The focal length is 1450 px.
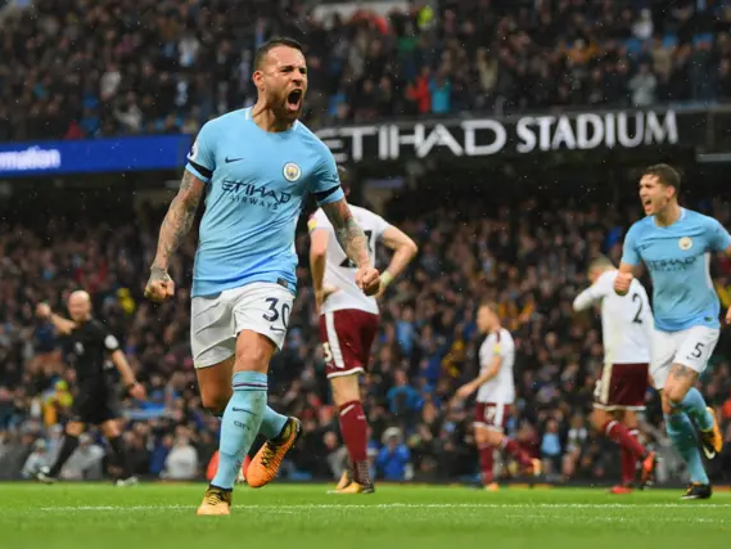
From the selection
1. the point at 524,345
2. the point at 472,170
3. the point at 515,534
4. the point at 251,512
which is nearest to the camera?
the point at 515,534

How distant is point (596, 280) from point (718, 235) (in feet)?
8.53

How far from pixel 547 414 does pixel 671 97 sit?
6.35 metres

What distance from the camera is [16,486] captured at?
1576cm

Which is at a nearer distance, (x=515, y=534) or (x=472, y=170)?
(x=515, y=534)

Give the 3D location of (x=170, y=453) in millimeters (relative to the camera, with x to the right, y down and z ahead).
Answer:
(-2884, 2637, 21428)

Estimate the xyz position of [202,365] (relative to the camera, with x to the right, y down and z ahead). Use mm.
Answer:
(-855, 478, 7600)

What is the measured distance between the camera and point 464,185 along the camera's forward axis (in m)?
27.4

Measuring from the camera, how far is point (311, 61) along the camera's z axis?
2680cm

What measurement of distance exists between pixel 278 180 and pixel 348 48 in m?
19.7

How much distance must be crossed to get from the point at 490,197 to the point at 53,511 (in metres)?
19.9

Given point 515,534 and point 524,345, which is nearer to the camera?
point 515,534

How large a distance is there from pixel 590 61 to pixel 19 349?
11.5 metres

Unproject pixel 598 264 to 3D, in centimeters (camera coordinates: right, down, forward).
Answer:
(219, -10, 1366)

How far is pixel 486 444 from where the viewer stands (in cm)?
1542

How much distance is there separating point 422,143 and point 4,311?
9252 mm

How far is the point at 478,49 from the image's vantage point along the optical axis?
83.0ft

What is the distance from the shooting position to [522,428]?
64.5 ft

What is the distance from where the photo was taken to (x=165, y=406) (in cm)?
2366

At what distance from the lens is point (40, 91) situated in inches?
1125

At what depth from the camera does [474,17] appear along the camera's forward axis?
2623 centimetres

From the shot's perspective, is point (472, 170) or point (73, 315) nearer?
point (73, 315)

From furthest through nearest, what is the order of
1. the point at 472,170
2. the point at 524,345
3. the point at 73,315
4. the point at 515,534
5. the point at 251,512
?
the point at 472,170 → the point at 524,345 → the point at 73,315 → the point at 251,512 → the point at 515,534
